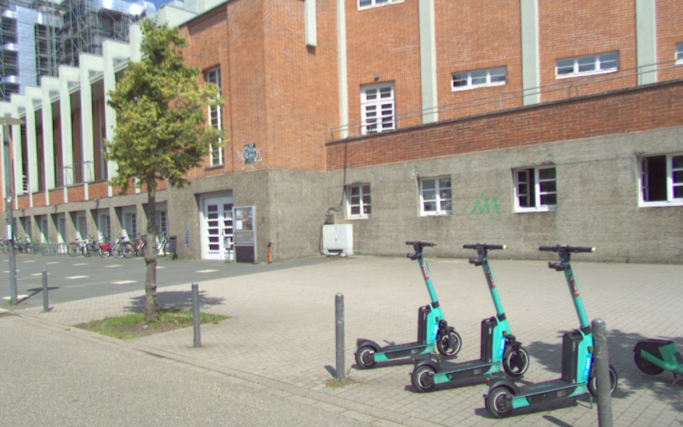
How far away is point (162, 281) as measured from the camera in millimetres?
13650

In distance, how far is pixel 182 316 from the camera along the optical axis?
27.9 feet

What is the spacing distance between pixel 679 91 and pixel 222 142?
35.8 feet

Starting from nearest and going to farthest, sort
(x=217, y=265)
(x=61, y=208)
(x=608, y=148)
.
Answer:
1. (x=608, y=148)
2. (x=217, y=265)
3. (x=61, y=208)

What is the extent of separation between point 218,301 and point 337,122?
12.2 meters

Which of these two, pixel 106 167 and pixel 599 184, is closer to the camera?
pixel 599 184

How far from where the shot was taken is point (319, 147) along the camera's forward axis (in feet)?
66.7

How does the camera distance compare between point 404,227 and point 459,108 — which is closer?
point 404,227

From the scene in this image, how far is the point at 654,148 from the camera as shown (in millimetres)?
14259

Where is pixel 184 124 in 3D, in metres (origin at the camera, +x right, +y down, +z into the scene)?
(-2.32, -1.28, 8.04)

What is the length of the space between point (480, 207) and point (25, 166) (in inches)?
1536

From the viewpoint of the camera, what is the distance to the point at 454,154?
17342 millimetres

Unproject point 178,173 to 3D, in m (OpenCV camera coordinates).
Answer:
(-2.53, -0.61, 8.43)

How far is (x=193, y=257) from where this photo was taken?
2086 cm

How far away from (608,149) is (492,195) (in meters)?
3.05

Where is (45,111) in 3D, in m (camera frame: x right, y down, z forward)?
(-19.54, -6.62, 34.86)

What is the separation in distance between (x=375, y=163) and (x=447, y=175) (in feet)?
8.20

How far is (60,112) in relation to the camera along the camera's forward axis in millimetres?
32979

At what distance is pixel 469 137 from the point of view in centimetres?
1707

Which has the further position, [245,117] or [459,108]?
[459,108]

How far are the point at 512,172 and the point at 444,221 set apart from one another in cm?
244

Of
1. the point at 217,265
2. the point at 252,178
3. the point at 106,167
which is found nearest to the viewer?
the point at 217,265

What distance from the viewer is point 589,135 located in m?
15.1
